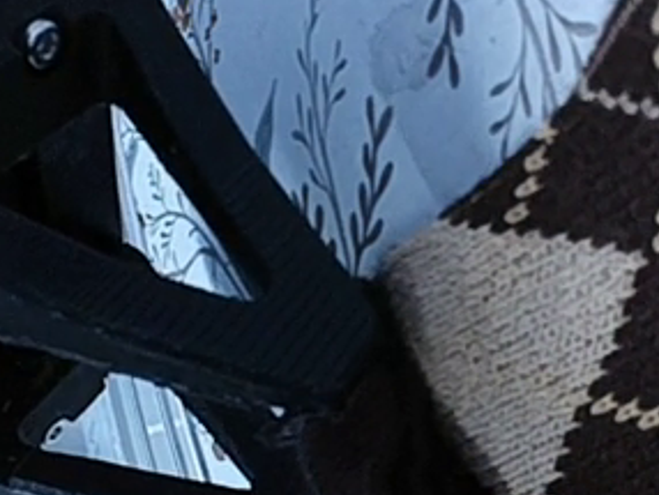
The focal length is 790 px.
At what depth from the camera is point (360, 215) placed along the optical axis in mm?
133

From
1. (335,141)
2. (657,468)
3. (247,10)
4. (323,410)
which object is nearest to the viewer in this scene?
(657,468)

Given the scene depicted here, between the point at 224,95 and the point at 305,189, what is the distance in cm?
4.9

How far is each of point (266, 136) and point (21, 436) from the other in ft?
0.26

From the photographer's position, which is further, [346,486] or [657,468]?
[346,486]

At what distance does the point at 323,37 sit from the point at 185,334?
0.245 feet

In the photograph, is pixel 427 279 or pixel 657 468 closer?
pixel 657 468

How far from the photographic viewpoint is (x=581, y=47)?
0.292 feet

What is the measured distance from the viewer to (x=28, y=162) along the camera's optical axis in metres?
0.14

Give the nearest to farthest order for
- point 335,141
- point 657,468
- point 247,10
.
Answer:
point 657,468, point 335,141, point 247,10

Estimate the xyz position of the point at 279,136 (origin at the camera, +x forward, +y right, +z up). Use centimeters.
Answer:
(16.0, -1.0, 2.2)

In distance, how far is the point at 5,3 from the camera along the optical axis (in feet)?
0.33

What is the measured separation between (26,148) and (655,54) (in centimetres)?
8.5

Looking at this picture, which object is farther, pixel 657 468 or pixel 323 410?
pixel 323 410

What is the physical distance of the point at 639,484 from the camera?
0.235ft

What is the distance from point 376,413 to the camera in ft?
0.33

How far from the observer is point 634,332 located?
0.07 meters

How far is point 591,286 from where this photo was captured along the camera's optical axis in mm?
78

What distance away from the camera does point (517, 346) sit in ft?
0.28

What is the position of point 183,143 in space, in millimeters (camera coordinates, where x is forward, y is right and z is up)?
(105, -20, 14)

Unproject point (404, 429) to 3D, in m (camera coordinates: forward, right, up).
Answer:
(0.098, 0.009, -0.023)

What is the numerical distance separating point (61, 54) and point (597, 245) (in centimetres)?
7.8
